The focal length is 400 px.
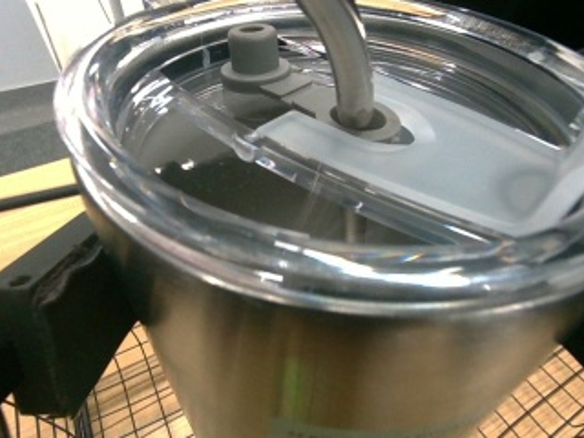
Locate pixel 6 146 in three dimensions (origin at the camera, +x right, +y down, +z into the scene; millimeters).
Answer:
(-904, -228, 1285)

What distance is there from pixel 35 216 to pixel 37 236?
2.0cm

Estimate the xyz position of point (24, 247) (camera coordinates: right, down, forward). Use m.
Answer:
(-0.171, 0.018, 0.259)

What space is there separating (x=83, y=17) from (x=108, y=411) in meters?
2.276

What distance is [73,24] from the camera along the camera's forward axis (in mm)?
1913

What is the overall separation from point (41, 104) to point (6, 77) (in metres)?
0.123

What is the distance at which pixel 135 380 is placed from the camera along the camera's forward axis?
0.201 metres

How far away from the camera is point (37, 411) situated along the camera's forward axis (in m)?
0.069

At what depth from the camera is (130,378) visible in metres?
0.201

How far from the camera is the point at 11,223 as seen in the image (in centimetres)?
27.2

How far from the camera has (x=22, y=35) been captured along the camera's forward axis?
4.334 ft

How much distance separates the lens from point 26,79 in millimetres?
1408

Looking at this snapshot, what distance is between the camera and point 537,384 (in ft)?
0.657

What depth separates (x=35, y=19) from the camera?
131.3 centimetres

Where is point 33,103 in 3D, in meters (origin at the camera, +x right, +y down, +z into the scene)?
(-0.922, -0.415, 1.447)
